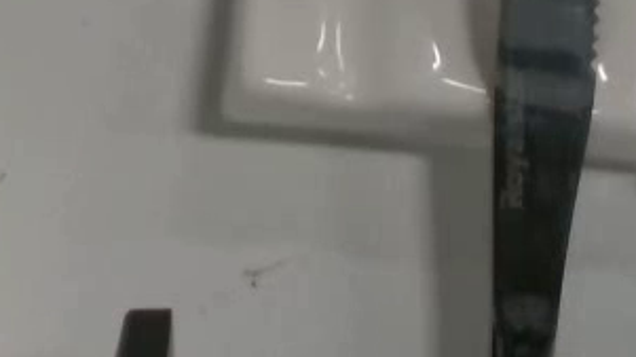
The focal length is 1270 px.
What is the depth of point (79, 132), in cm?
23.1
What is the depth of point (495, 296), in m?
0.22
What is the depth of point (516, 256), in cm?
22.3
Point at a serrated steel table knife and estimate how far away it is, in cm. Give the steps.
Location: (548, 3)
Edge pixels: (493, 103), (590, 109)
Span in the image = sqrt((590 - 493)^2 + (109 - 103)^2) = 97 px
True span ≈ 1.7 cm
Depth = focal length * true span / span in the image = 1270 * 1.7 / 97 = 22.3 cm
